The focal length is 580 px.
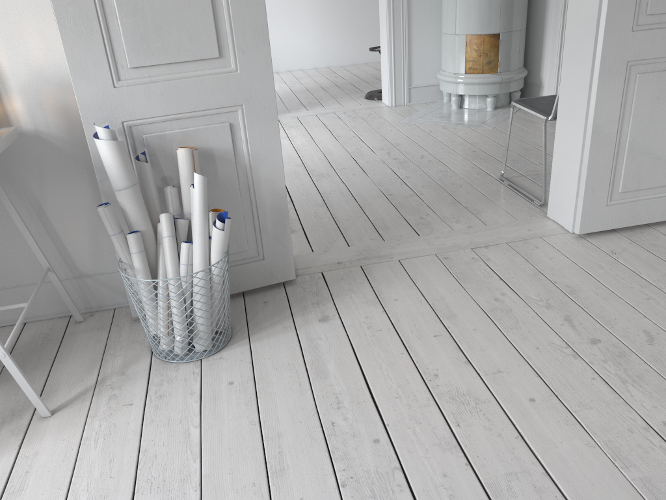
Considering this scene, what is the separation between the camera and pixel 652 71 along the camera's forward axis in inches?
93.4

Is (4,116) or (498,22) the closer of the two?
(4,116)

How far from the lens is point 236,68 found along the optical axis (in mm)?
2021

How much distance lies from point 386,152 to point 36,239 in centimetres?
250

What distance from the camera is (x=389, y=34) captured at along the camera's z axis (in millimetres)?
5119

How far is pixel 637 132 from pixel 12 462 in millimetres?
2604

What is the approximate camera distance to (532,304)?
218 cm

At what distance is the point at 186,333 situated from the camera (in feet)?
6.43

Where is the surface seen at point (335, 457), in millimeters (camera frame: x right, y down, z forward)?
(8, 566, 1561)

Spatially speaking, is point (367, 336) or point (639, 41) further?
point (639, 41)

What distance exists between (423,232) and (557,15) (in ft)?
9.41

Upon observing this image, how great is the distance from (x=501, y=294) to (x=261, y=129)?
1.12 meters

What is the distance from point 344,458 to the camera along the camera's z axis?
5.10 ft

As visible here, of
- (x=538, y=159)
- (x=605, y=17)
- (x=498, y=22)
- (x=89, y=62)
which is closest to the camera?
(x=89, y=62)

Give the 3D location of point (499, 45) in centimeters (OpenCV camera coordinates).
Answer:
(136, -165, 473)

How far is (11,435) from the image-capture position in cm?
173

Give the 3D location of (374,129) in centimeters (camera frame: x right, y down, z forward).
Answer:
(34, -96, 468)

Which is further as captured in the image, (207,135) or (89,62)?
(207,135)

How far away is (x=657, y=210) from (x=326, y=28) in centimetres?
590

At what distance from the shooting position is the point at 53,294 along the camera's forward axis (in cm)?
230

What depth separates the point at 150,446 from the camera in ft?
5.40

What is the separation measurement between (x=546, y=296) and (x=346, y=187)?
156 cm

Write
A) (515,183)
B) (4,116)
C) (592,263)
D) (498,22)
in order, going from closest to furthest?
(4,116) → (592,263) → (515,183) → (498,22)
